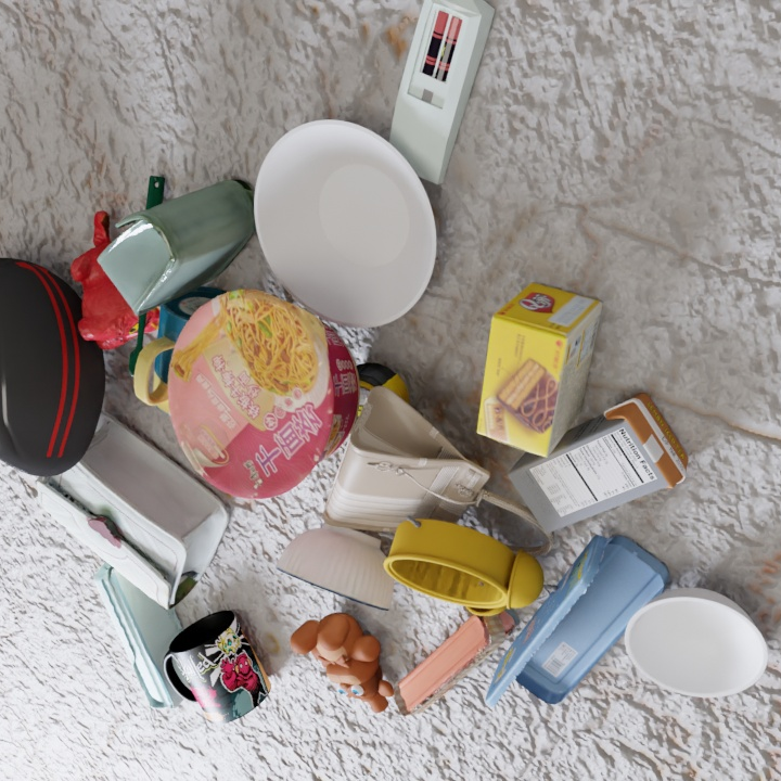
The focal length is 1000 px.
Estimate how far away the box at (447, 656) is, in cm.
98.9
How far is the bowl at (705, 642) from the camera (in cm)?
81.9
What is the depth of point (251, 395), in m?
0.83
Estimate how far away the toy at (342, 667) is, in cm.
104.8
